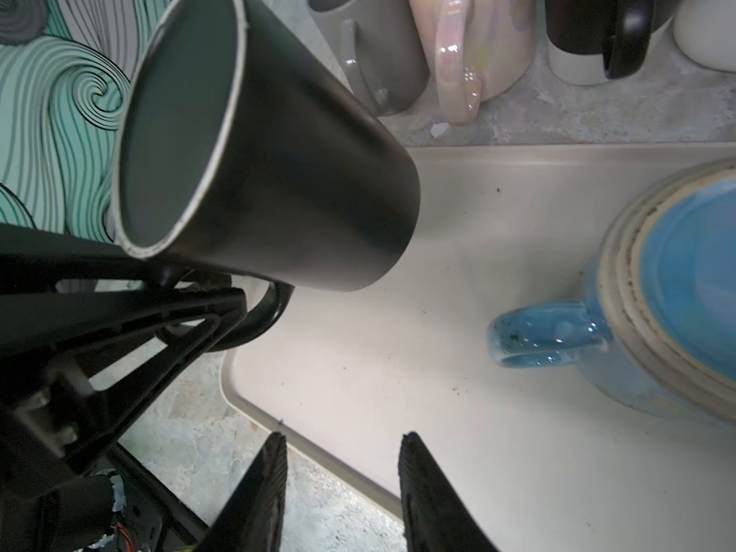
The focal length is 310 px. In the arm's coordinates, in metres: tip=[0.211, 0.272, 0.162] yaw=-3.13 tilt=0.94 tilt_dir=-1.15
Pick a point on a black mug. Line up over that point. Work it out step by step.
Black mug: pixel (600, 33)
Where the gripper would land: (443, 424)
Error right in the image ≈ 0.135 m
Error up in the image ≈ 0.222 m
Image right, in the arm's axes = (cos(yaw), sin(yaw)) = (cos(-3.13), sin(-3.13)) = (-1.000, -0.012)
Image up, in the arm's axes = (-sin(yaw), cos(yaw)) = (0.012, -1.000)
Move = error right × image right + error up × image up = 0.135 × (-1.000, -0.012) + 0.222 × (0.012, -1.000) = (-0.132, -0.224) m
Goal = tip + move = (0.211, 0.272) + (-0.132, -0.224) = (0.079, 0.048) m
Length of the move = √((-0.132)² + (-0.224)²) = 0.260 m
Lined up to begin with (within 0.02 m)? 0.260 ≥ 0.02, so no
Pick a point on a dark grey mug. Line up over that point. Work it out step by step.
Dark grey mug: pixel (370, 31)
Where the gripper would land: (443, 424)
Error right in the image ≈ -0.009 m
Error up in the image ≈ 0.280 m
Image right, in the arm's axes = (cos(yaw), sin(yaw)) = (cos(-3.13), sin(-3.13)) = (-1.000, -0.012)
Image up, in the arm's axes = (-sin(yaw), cos(yaw)) = (0.012, -1.000)
Move = error right × image right + error up × image up = -0.009 × (-1.000, -0.012) + 0.280 × (0.012, -1.000) = (0.012, -0.280) m
Goal = tip + move = (0.211, 0.272) + (0.012, -0.280) = (0.223, -0.008) m
Length of the move = √(0.012² + (-0.280)²) = 0.280 m
Lined up to begin with (within 0.02 m)? 0.280 ≥ 0.02, so no
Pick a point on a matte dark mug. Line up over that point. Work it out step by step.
Matte dark mug: pixel (265, 182)
Where the gripper would land: (443, 424)
Error right in the image ≈ -0.001 m
Error up in the image ≈ 0.066 m
Image right, in the arm's axes = (cos(yaw), sin(yaw)) = (cos(-3.13), sin(-3.13)) = (-1.000, -0.012)
Image up, in the arm's axes = (-sin(yaw), cos(yaw)) = (0.012, -1.000)
Move = error right × image right + error up × image up = -0.001 × (-1.000, -0.012) + 0.066 × (0.012, -1.000) = (0.002, -0.066) m
Goal = tip + move = (0.211, 0.272) + (0.002, -0.066) = (0.213, 0.206) m
Length of the move = √(0.002² + (-0.066)²) = 0.066 m
Lined up to begin with (within 0.02 m)? 0.066 ≥ 0.02, so no
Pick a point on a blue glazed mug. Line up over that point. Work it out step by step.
Blue glazed mug: pixel (664, 334)
Where the gripper would land: (443, 424)
Error right in the image ≈ 0.095 m
Error up in the image ≈ 0.032 m
Image right, in the arm's axes = (cos(yaw), sin(yaw)) = (cos(-3.13), sin(-3.13)) = (-1.000, -0.012)
Image up, in the arm's axes = (-sin(yaw), cos(yaw)) = (0.012, -1.000)
Move = error right × image right + error up × image up = 0.095 × (-1.000, -0.012) + 0.032 × (0.012, -1.000) = (-0.095, -0.033) m
Goal = tip + move = (0.211, 0.272) + (-0.095, -0.033) = (0.116, 0.239) m
Length of the move = √((-0.095)² + (-0.033)²) = 0.101 m
Lined up to begin with (within 0.02 m)? 0.101 ≥ 0.02, so no
